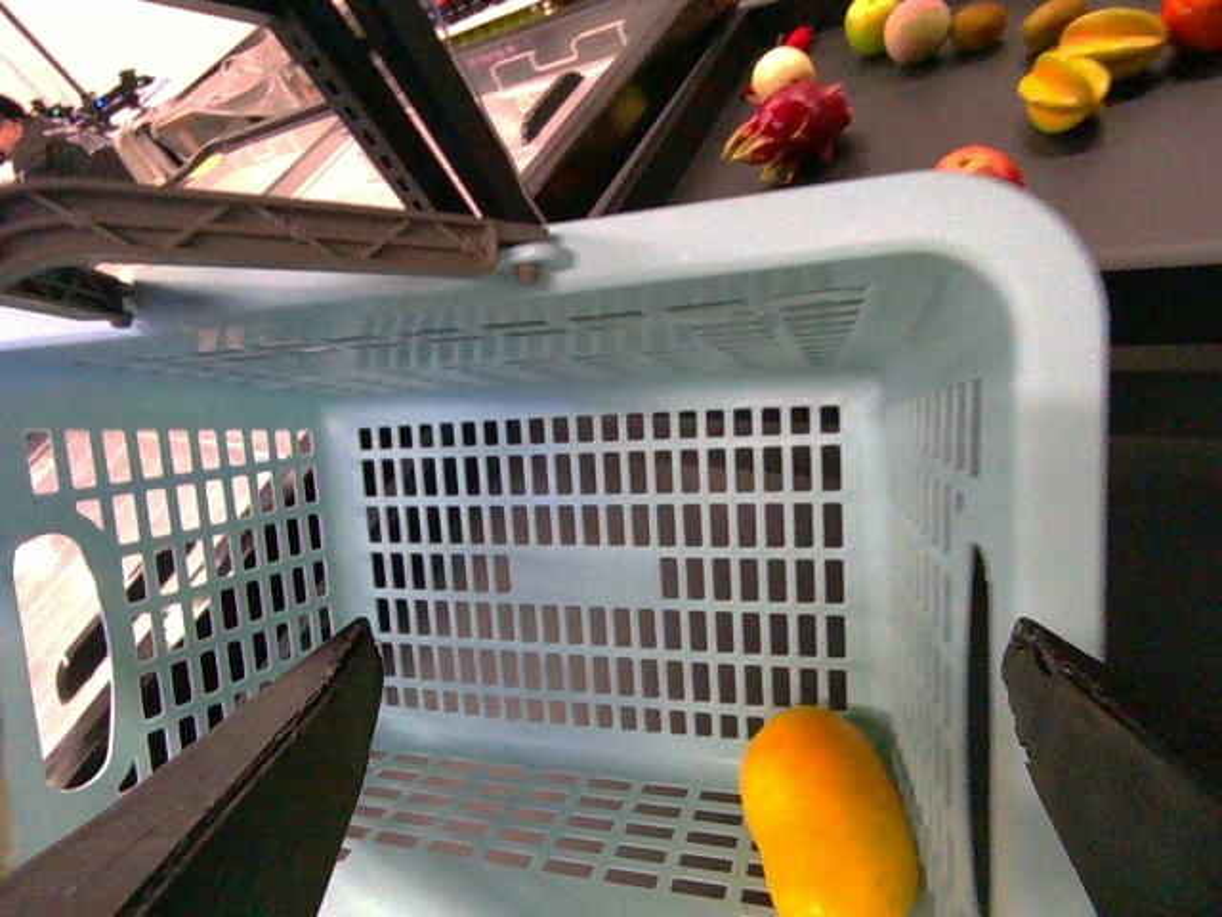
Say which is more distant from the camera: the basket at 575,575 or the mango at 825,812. The basket
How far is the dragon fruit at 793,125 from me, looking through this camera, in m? 0.929 metres
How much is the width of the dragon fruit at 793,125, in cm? 11.6 centimetres
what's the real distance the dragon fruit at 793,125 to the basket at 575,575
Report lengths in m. 0.741 metres
